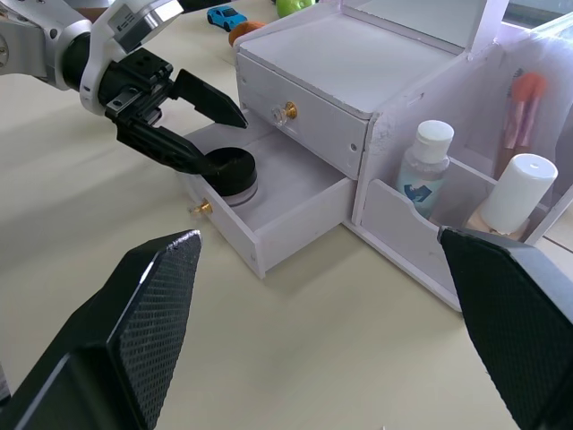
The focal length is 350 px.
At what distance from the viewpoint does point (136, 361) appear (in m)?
0.063

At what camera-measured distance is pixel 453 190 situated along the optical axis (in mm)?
272

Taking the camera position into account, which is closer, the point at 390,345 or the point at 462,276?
the point at 462,276

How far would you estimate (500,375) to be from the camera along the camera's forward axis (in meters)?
0.074

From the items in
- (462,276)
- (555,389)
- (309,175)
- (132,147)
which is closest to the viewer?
(555,389)

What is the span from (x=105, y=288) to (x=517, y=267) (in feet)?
0.266

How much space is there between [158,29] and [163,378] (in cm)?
24.3

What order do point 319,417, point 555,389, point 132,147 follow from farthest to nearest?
point 132,147, point 319,417, point 555,389

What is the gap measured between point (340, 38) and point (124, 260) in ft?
0.991

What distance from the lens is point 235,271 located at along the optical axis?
11.34 inches

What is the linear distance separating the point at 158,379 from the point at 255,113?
11.55 inches

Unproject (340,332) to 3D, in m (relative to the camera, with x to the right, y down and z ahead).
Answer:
(0.038, 0.087, 0.251)

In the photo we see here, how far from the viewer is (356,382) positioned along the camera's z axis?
226 mm

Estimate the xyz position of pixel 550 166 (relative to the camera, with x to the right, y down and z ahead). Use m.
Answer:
(0.150, -0.026, 0.197)

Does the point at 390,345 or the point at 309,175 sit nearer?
the point at 390,345

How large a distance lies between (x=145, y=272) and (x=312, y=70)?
0.792 ft

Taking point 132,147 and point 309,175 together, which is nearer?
point 132,147

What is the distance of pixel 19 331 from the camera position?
0.818ft

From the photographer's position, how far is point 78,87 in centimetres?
27.9

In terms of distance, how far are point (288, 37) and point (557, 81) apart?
214 mm

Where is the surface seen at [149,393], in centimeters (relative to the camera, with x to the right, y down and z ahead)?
(-2.7, 3.6, 6.8)

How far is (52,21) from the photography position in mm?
262

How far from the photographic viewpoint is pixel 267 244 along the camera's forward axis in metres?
0.255
